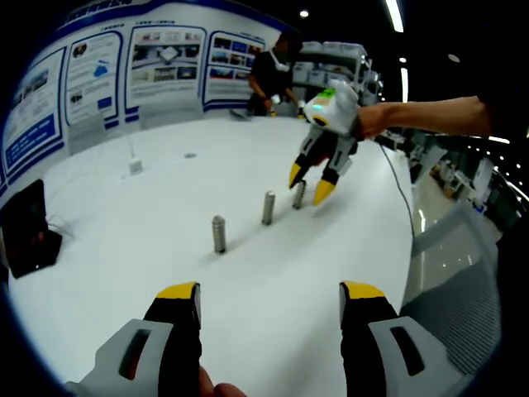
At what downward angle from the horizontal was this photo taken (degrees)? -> 34
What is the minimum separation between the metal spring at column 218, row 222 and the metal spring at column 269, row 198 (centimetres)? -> 7.9
